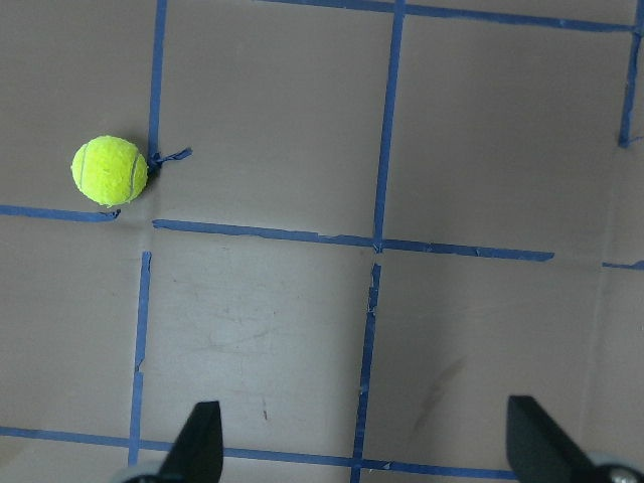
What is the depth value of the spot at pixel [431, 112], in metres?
I'd say 0.477 m.
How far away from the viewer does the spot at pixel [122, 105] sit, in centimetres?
47.6 cm, roughly.
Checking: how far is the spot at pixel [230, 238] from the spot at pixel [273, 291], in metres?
My estimate is 0.070 m.
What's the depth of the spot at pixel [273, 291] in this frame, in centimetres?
49.0 cm.
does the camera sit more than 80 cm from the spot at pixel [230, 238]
nope
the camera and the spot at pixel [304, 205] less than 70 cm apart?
yep
